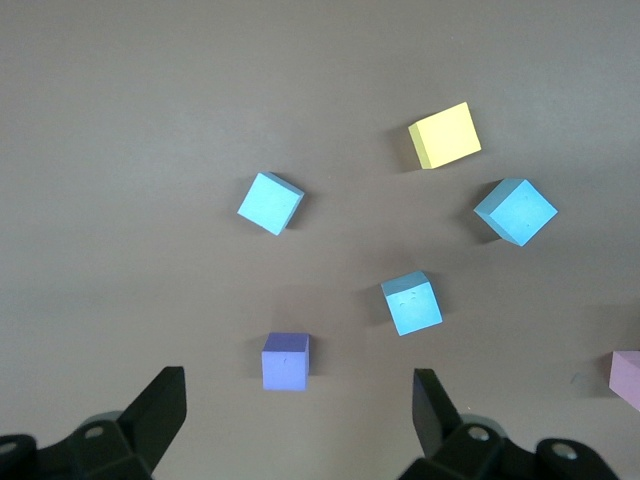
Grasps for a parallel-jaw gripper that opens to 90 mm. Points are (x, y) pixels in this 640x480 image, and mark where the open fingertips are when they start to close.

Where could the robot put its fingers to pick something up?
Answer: [[485, 233], [537, 185]]

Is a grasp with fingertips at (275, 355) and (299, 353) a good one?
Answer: No

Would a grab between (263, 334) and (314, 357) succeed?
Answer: Yes

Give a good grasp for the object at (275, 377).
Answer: [[260, 359], [314, 360]]

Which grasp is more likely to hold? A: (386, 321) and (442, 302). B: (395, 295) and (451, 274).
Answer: A

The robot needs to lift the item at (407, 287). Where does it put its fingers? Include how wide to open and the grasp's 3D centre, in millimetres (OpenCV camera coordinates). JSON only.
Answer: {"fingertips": [[382, 310], [438, 291]], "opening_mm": 82, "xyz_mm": [121, 79, 540]}

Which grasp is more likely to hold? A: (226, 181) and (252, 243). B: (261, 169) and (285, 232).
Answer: B

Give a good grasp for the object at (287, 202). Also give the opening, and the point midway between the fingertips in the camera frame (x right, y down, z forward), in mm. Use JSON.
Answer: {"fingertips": [[246, 186], [299, 217]], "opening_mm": 81, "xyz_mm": [-67, -57, 521]}

